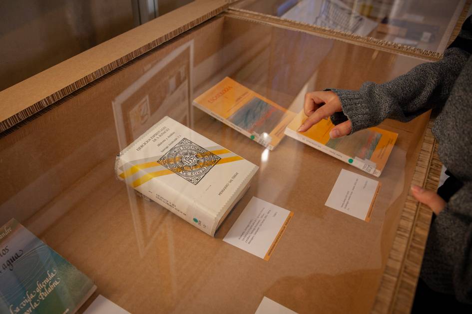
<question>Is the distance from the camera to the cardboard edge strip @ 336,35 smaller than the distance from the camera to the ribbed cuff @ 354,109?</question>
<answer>No.</answer>
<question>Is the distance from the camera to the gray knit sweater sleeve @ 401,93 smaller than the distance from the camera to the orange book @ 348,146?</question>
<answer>Yes.</answer>
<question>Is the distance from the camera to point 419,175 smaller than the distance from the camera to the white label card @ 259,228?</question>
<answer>Yes.</answer>
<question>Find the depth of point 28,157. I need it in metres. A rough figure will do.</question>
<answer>It's 0.73 metres away.</answer>
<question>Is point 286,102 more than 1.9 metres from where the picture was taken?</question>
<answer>No.</answer>
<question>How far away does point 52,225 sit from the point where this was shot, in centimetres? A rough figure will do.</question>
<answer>I'd estimate 74 centimetres.</answer>
